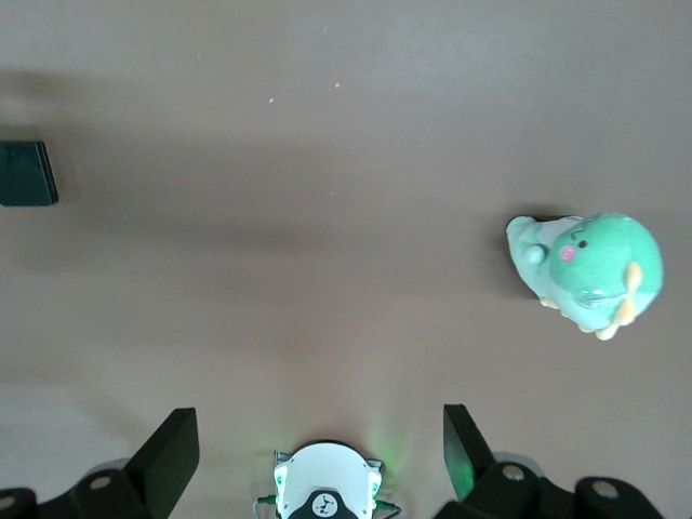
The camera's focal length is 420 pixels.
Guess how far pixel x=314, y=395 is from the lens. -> 68.3 cm.
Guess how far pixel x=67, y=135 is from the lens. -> 53.3 cm.
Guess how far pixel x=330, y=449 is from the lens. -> 70.5 cm.
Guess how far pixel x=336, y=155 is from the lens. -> 53.8 cm.
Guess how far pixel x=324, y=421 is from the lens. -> 70.4 cm.
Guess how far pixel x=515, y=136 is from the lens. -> 52.4 cm.
